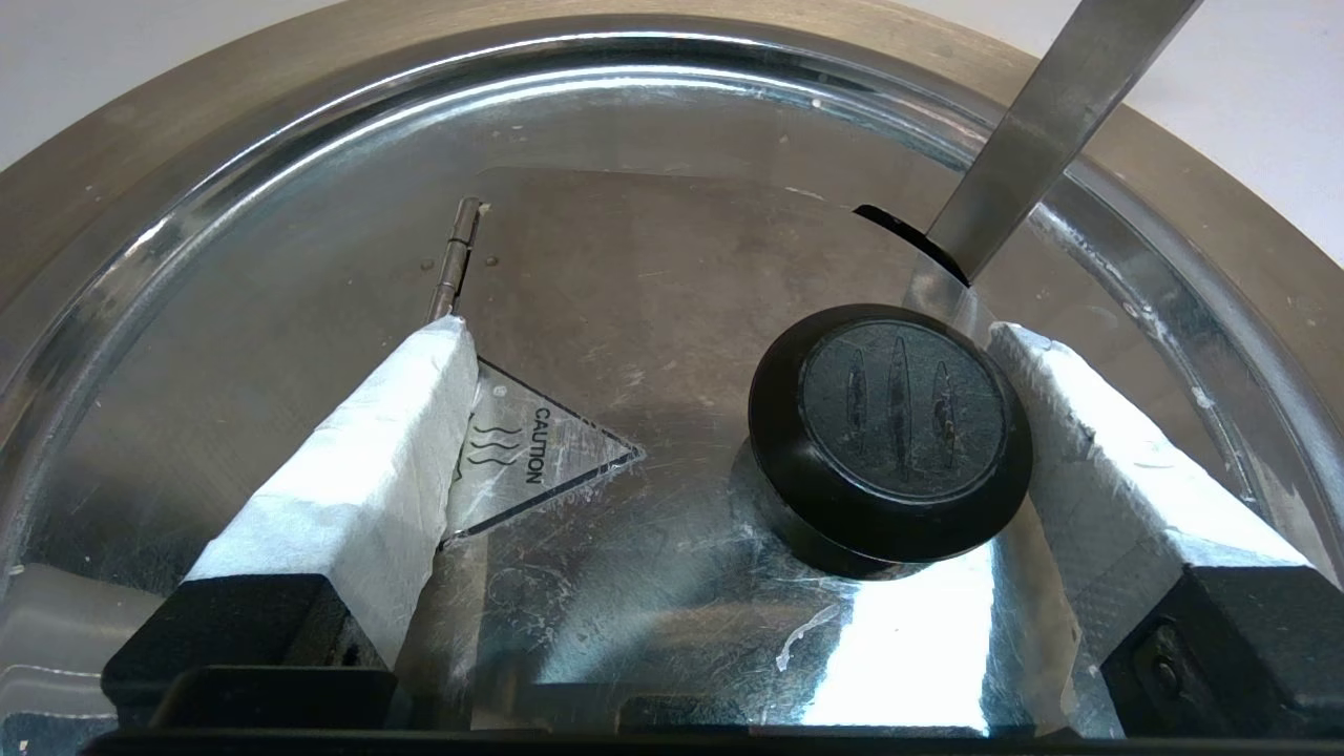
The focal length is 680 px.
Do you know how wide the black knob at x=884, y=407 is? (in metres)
Looks like 0.044 metres.
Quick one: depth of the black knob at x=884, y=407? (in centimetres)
Looks like 10.9 centimetres.
